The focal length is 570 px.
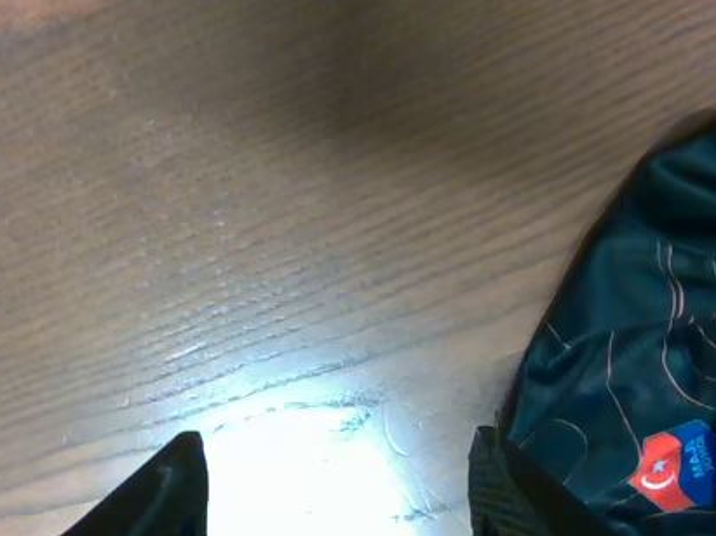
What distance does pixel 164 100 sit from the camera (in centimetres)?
21.2

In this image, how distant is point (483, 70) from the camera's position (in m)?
0.21

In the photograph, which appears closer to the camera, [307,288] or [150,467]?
[150,467]

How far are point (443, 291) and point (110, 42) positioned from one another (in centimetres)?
15.9

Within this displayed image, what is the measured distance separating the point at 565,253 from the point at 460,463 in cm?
9.3

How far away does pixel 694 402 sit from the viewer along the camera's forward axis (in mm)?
224

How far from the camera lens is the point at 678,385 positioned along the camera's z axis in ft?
0.73

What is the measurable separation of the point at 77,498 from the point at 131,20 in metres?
0.19

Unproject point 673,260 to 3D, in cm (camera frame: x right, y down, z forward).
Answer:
(11.5, -0.3, 21.1)

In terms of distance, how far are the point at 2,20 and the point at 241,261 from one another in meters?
0.13

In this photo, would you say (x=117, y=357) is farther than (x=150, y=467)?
Yes

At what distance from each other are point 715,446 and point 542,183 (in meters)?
0.12

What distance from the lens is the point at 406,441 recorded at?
22.6cm

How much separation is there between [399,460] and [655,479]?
10.1cm

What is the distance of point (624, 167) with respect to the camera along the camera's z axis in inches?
8.64

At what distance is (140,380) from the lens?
0.22 m

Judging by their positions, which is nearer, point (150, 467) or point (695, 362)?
point (150, 467)

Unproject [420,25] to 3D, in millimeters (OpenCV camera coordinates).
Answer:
(23, -91, 213)

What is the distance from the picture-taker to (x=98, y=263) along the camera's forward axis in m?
0.22

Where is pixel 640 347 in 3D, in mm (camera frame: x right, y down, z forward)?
(107, 30, 219)

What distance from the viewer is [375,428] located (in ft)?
0.74
